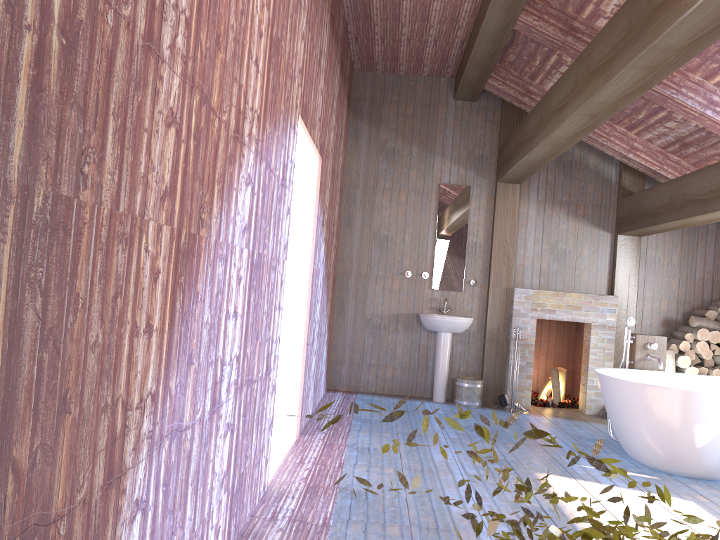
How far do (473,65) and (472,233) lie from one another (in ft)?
6.18

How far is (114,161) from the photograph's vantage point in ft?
4.27

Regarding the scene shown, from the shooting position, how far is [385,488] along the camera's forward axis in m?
3.68

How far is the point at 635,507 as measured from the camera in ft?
12.1

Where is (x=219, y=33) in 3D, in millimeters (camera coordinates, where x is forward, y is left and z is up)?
(1960, 443, 744)

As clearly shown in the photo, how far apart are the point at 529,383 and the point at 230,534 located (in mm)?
4722

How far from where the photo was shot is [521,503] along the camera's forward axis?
3.60 meters

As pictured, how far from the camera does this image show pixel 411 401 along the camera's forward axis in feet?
21.9

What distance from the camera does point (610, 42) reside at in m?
3.62

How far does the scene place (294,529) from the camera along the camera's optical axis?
117 inches

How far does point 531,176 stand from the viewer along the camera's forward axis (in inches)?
277

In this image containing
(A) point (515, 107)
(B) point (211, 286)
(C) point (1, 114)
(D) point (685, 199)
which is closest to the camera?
(C) point (1, 114)

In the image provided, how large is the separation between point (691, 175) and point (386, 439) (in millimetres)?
3419

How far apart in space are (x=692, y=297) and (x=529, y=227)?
1971mm

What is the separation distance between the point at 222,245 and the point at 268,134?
0.81 metres

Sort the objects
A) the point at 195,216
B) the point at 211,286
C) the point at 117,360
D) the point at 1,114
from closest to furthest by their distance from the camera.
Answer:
1. the point at 1,114
2. the point at 117,360
3. the point at 195,216
4. the point at 211,286

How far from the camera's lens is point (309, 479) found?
12.3ft

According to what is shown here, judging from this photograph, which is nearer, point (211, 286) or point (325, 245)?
point (211, 286)

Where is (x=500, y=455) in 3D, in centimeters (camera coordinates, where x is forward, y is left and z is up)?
(467, -105, -139)

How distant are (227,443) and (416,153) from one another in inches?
202

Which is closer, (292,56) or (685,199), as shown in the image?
(292,56)

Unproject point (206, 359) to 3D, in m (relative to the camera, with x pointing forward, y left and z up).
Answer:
(2.11, 0.52, -0.30)
